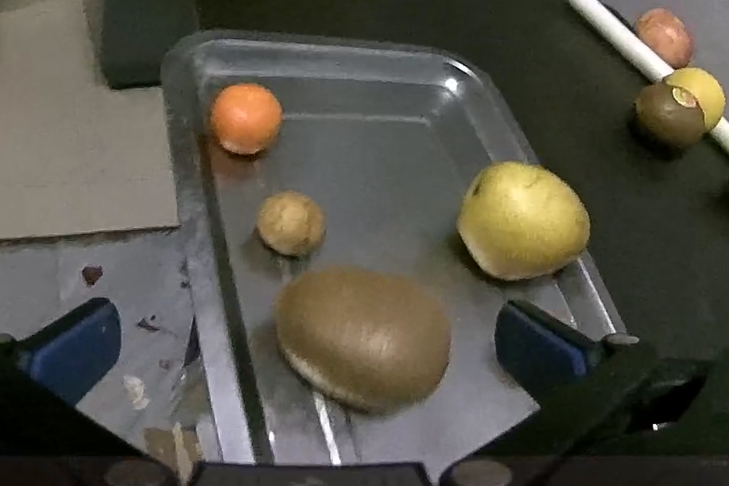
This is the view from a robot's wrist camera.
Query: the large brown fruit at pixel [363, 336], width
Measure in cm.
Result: 6 centimetres.
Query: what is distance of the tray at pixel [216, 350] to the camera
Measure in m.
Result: 0.20 metres.
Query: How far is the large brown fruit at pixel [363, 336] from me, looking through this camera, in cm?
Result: 19 centimetres.
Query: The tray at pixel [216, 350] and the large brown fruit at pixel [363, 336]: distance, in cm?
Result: 5 centimetres.
